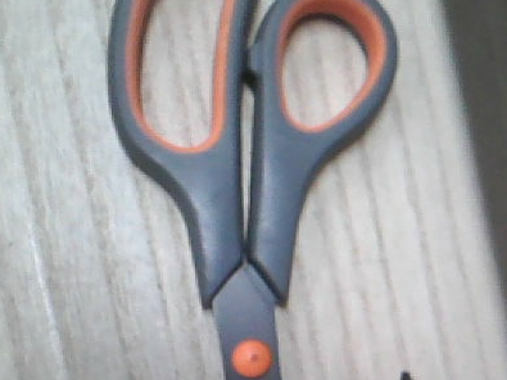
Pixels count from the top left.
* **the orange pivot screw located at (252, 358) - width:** 0.010 m
